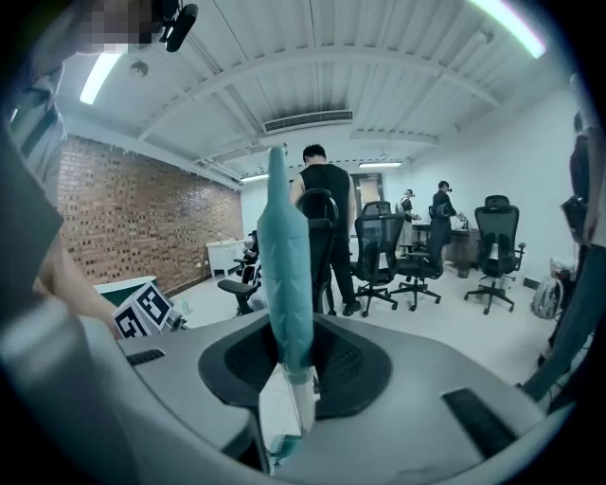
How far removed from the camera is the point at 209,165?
2.71m

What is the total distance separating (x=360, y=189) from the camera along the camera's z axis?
426.2 centimetres

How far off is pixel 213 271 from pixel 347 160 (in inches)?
184.76

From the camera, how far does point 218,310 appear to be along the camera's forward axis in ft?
5.37

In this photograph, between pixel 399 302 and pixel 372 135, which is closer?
pixel 399 302

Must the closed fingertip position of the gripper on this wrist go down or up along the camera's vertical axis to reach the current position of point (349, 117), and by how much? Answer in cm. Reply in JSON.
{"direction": "up", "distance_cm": 187.8}

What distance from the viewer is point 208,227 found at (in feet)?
10.04

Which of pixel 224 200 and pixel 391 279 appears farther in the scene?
pixel 224 200

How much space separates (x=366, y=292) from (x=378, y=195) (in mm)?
3794

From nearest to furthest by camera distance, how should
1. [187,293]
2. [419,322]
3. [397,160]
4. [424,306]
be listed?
[419,322]
[424,306]
[187,293]
[397,160]

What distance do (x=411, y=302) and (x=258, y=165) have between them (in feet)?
13.63

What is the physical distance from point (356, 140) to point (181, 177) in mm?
3668

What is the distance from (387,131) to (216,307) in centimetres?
444.2

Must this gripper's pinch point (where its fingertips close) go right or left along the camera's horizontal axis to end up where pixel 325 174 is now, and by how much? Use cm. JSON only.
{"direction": "right", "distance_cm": 18.6}

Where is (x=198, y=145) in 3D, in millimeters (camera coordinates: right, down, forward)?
(-1955, -1855, 2143)

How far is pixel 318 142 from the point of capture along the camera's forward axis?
2.48 m

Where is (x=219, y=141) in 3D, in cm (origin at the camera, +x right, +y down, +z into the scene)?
(-153.5, -191.3, 223.3)

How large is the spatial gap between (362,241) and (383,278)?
44.9cm

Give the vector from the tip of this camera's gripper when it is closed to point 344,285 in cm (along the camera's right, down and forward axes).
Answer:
(44.7, 38.5, 120.4)

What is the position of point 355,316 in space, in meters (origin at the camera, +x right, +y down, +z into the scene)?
(0.603, 0.811, 1.349)

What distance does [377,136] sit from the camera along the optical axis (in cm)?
233.6

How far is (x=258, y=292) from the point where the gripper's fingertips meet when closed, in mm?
742

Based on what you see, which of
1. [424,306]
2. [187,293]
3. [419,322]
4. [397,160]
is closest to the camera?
[419,322]

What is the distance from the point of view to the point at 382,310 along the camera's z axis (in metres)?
1.37

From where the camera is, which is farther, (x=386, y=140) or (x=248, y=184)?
(x=248, y=184)

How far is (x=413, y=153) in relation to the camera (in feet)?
9.77

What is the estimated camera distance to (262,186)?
448.6cm
